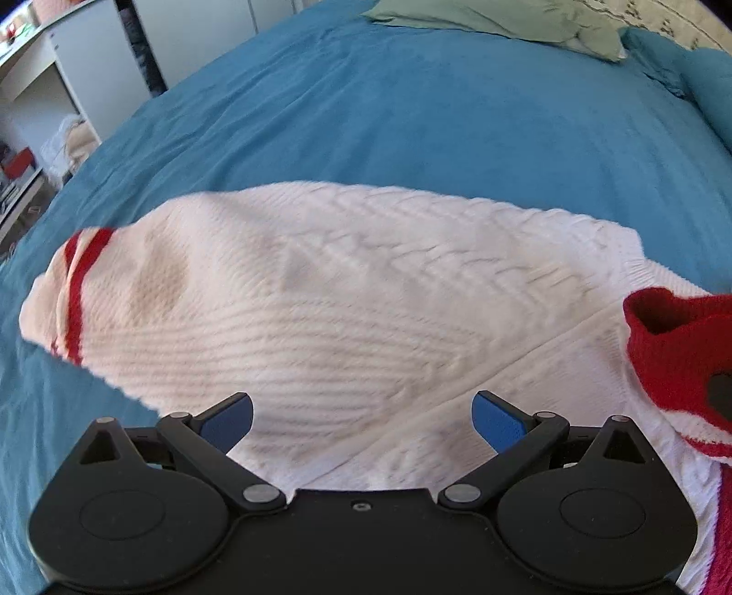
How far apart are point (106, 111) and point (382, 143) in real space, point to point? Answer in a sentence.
Measured in 3D, the distance from point (106, 111) to point (382, 143) is 26.4in.
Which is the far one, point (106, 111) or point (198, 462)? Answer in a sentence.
Of the pair point (106, 111) and point (198, 462), the one farther out is point (106, 111).
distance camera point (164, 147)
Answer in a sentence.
As far as I can tell, point (164, 147) is 13.2in from the camera.
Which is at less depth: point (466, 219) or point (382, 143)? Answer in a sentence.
Of point (466, 219) and point (382, 143), nearest the camera position is point (466, 219).
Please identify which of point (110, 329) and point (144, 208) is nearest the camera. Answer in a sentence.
Between point (110, 329) and point (144, 208), the one closer to the camera is point (110, 329).
